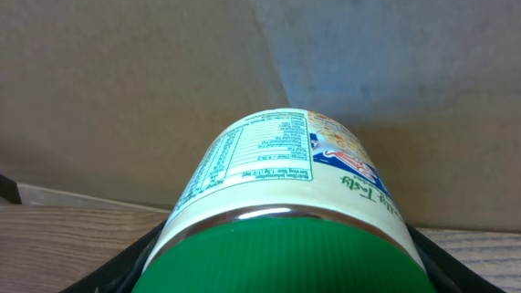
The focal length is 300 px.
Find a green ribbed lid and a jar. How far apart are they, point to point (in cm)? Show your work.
Green ribbed lid: pixel (265, 255), depth ≈ 5.2 cm
Jar: pixel (285, 224), depth ≈ 5.7 cm
Gap across the image ≈ 0.5 cm
Depth gap = 5.7 − 5.2 = 0.5 cm
Distance = √(gap across the image² + depth gap²) = √(0.5² + 0.5²) = 0.7 cm
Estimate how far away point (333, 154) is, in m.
0.081
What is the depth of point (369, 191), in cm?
7.3
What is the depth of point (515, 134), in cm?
15.3
